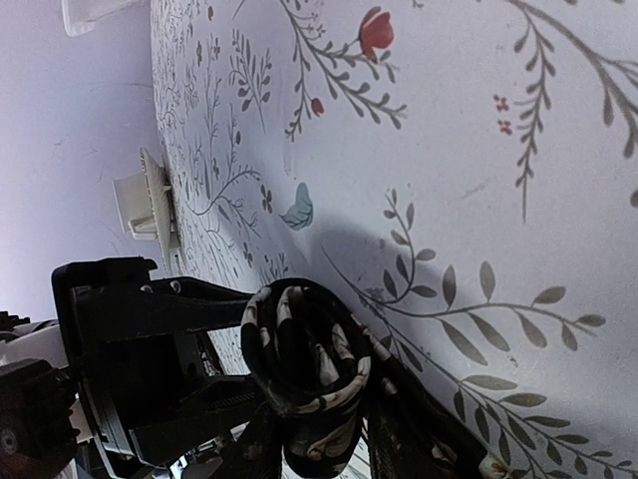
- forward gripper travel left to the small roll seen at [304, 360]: 0.8 cm
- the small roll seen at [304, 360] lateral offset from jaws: Left 0.6 cm
